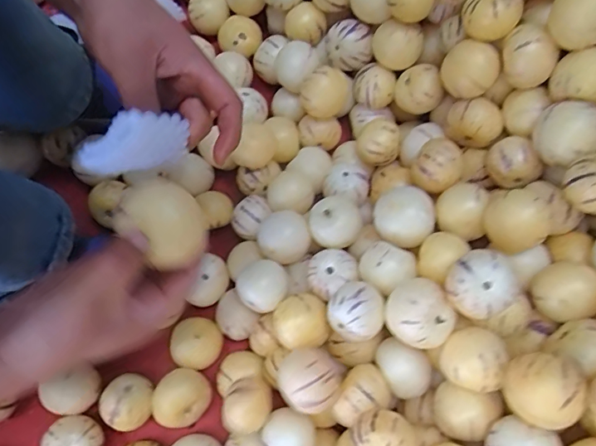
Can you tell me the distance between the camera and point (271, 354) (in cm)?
43.6

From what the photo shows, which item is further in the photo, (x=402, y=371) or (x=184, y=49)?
(x=402, y=371)

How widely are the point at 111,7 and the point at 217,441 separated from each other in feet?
1.25

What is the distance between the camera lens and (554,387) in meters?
0.30

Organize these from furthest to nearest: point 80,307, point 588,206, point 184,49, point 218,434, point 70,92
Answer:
1. point 218,434
2. point 70,92
3. point 588,206
4. point 184,49
5. point 80,307

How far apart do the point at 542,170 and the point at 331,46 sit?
0.808 ft

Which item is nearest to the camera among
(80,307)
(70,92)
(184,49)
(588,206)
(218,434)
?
(80,307)

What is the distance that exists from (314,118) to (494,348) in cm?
28.9

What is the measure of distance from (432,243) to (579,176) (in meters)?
0.12

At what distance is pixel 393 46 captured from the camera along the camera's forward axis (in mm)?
472

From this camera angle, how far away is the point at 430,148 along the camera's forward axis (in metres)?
0.42

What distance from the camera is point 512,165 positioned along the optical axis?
0.42 meters

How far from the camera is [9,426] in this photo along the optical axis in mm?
456

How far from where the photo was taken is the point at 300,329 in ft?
1.35

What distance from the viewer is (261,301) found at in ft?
1.41

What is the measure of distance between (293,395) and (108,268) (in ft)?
0.63

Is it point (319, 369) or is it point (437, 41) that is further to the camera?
point (437, 41)

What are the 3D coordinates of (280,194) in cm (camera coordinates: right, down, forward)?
(-1.8, -2.9, 47.5)

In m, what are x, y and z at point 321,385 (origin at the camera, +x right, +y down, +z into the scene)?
(0.019, 0.129, 0.372)

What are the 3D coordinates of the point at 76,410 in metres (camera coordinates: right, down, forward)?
(-0.210, 0.178, 0.443)

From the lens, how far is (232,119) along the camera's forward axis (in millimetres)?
310

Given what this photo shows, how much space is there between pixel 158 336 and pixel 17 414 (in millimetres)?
153

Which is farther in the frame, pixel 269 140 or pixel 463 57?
pixel 269 140
